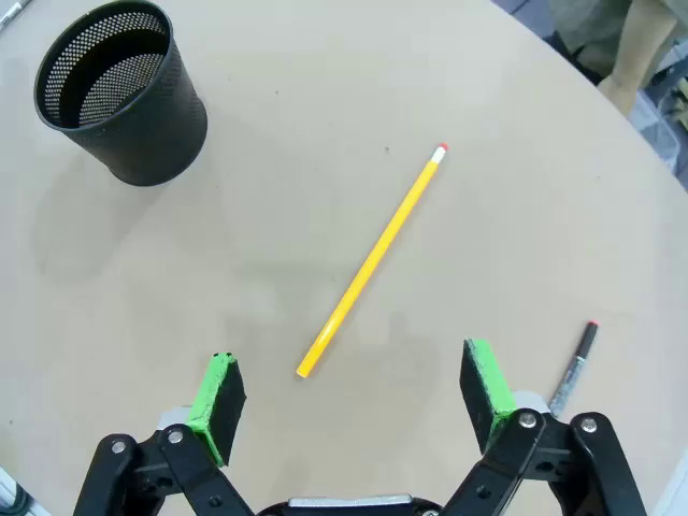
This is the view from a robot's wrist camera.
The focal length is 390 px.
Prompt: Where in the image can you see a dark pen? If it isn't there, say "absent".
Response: <575, 367>

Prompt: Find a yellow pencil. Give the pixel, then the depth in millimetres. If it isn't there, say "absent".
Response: <371, 263>, 250 millimetres

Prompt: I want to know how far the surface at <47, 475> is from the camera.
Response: About 203 millimetres.

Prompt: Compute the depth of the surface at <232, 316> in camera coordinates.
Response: About 238 millimetres.

